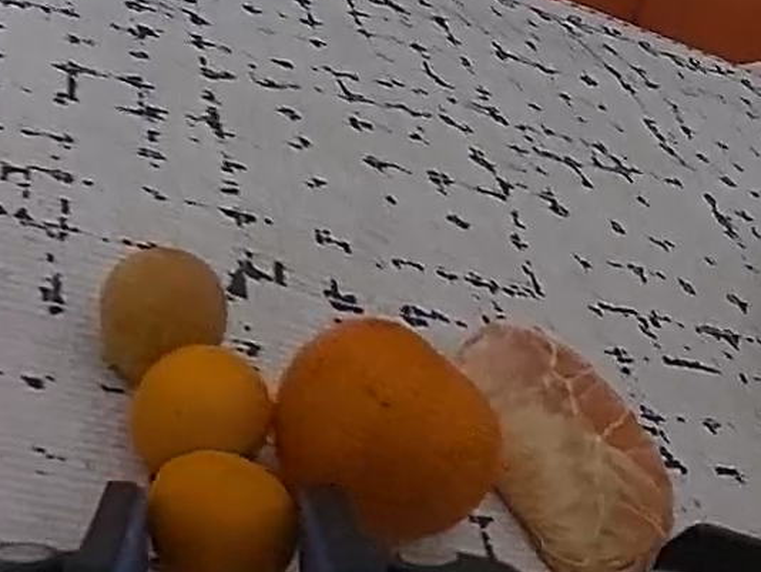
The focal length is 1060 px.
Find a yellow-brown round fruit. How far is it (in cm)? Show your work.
Pixel: (163, 313)
Edge pixels: (96, 334), (217, 277)
Span in the image = √((217 − 96)² + (334 − 277)²) = 134 px
Actual span ≈ 2.6 cm
Depth = focal length × actual span / span in the image = 1060 × 2.6 / 134 = 20.6 cm
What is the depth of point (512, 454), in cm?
21.6
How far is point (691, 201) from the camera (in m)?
0.37
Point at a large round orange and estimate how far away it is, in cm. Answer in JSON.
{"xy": [391, 434], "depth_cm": 17.8}
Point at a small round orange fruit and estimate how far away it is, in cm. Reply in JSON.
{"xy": [223, 527], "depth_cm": 14.8}
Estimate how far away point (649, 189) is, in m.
0.36
